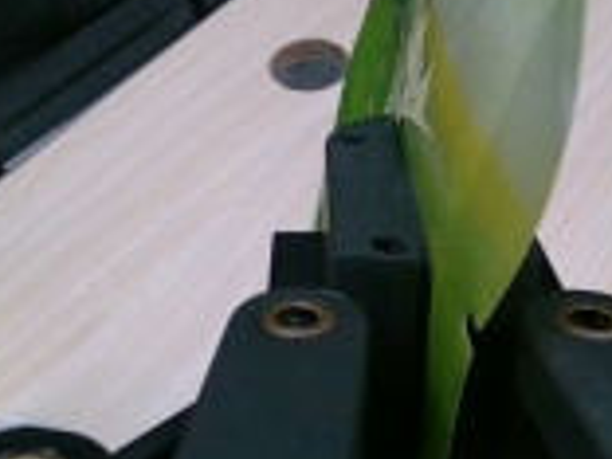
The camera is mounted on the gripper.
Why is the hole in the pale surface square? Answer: It isn't square; it's round.
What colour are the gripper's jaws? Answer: The gripper's jaws are black.
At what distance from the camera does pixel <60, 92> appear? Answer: 1454 mm.
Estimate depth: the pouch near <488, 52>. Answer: 80 mm.
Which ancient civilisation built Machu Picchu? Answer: The Inca
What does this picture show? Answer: A dark robot gripper is holding a thin, shiny piece of plastic packaging above a light, wood-grained surface with a round hole in it.
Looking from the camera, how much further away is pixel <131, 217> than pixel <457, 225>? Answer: 376 mm.
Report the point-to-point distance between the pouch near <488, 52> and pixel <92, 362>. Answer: 357 mm.
